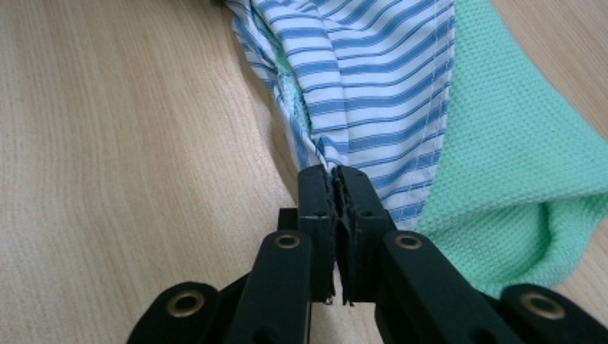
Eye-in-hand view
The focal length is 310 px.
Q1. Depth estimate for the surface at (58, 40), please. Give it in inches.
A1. 5.1 inches

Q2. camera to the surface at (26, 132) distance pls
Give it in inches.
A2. 4.5 inches

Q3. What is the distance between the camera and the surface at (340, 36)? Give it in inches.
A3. 5.5 inches

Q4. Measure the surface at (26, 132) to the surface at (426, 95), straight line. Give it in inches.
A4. 5.9 inches

